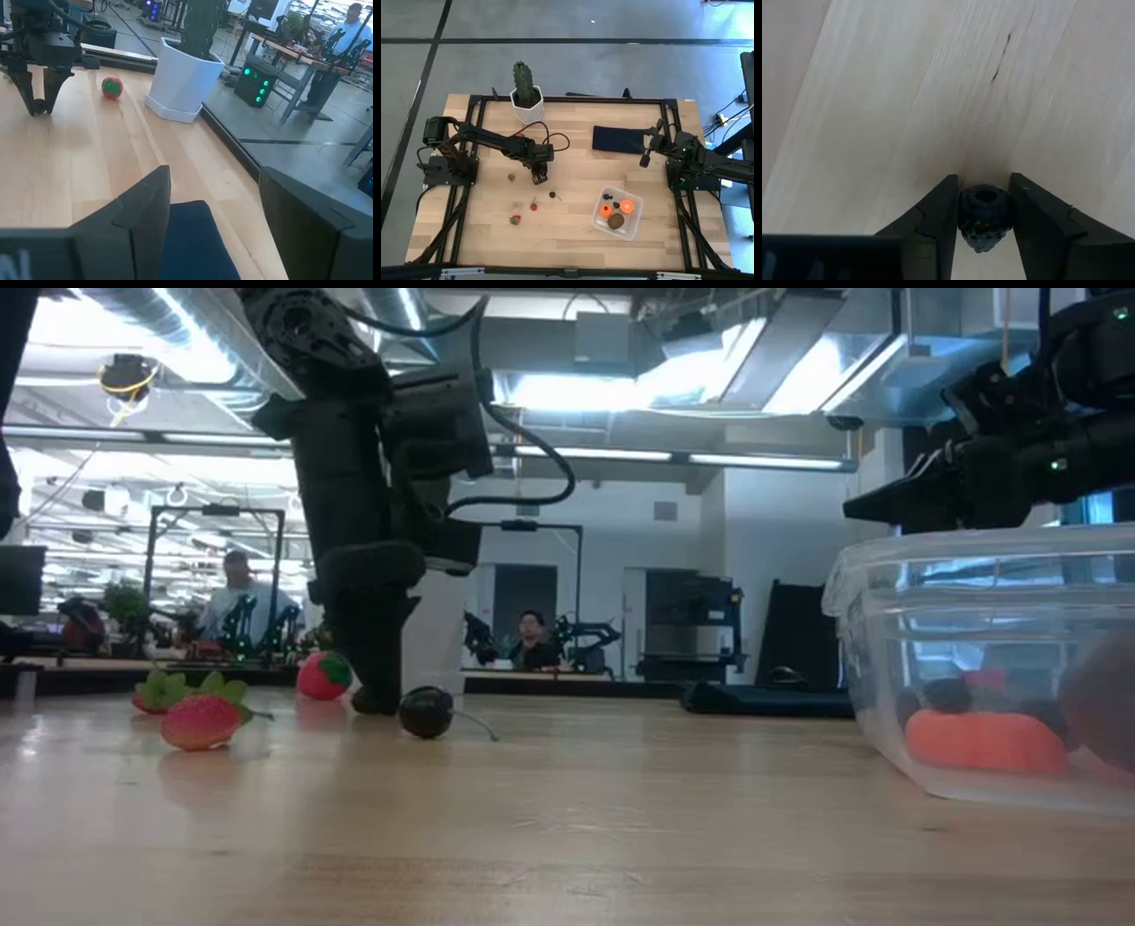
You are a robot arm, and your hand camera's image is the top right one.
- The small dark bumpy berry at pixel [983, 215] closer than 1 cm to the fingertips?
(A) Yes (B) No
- B
